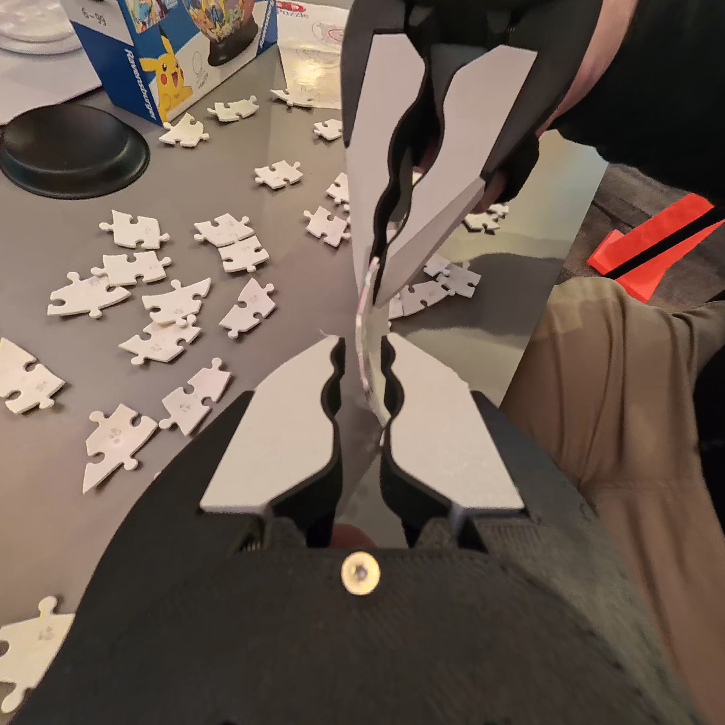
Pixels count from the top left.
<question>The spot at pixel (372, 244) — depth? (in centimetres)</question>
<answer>13.1</answer>
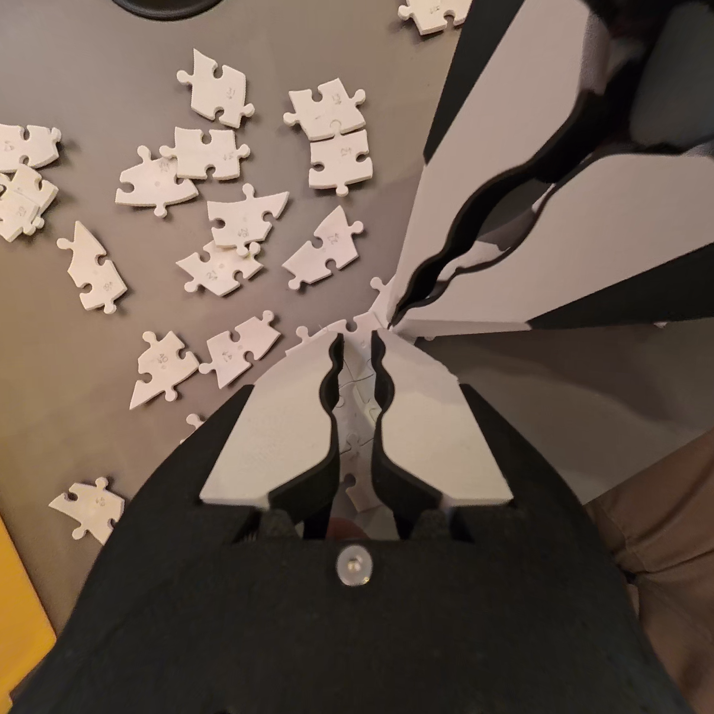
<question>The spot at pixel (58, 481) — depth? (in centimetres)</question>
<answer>15.7</answer>
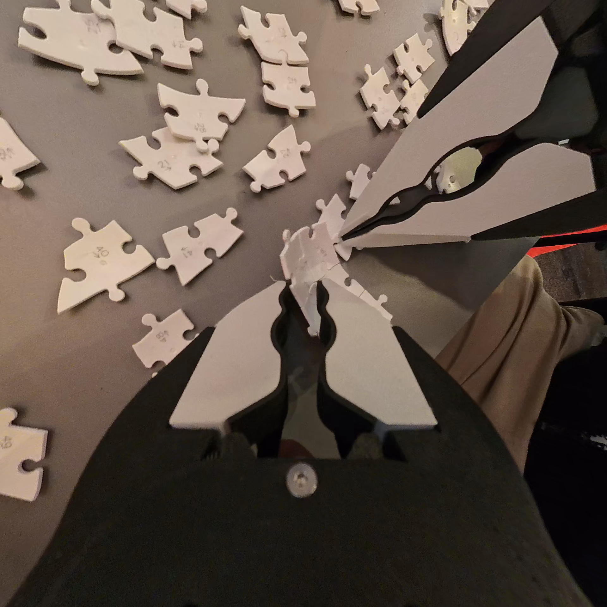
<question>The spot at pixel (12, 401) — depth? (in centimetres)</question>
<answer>10.0</answer>
